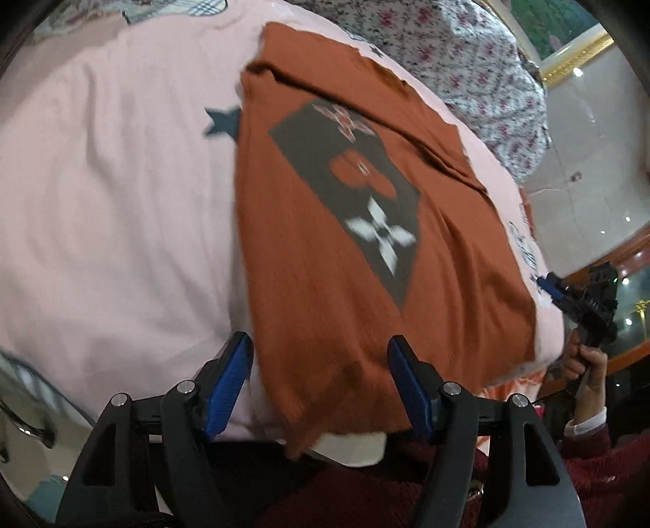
Depth to pixel (313, 345), please. I need it in cm. Tell me briefly.
Answer:
Roughly 13.0 cm from the viewpoint.
Please determine how far apart pixel (216, 400) and pixel (271, 284) are. I need it in cm. Tell me briefly.
Answer:
Close to 7.2 cm.
How far is it from pixel (318, 355) over to pixel (150, 196) in cm? Tell me briefly.
Answer:
Best guess: 12.7 cm.
Depth ordering question: pixel (150, 196) in front of pixel (216, 400) relative to the camera?
Answer:
no
